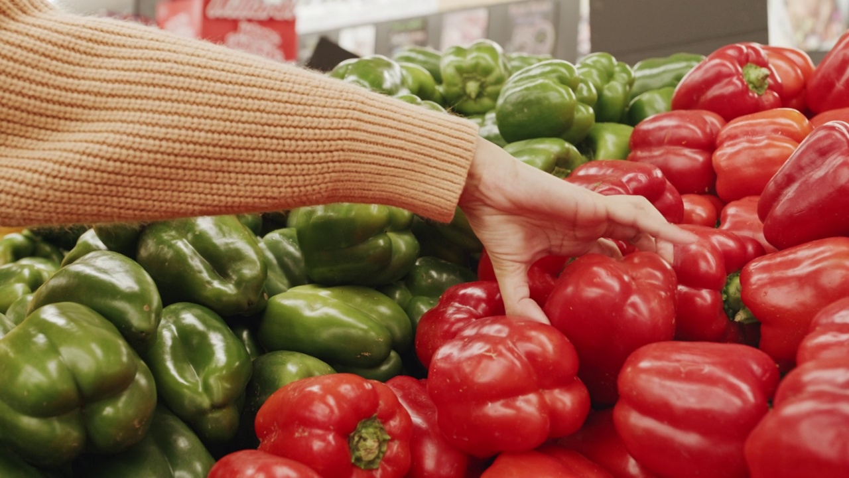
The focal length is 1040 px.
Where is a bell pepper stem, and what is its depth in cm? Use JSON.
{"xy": [369, 443], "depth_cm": 57.6}
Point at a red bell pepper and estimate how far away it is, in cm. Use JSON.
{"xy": [507, 387], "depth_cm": 57.0}
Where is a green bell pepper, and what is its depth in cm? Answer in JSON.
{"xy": [337, 326], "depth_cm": 72.5}
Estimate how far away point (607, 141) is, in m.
0.951
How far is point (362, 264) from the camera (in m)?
0.781
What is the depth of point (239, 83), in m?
0.611
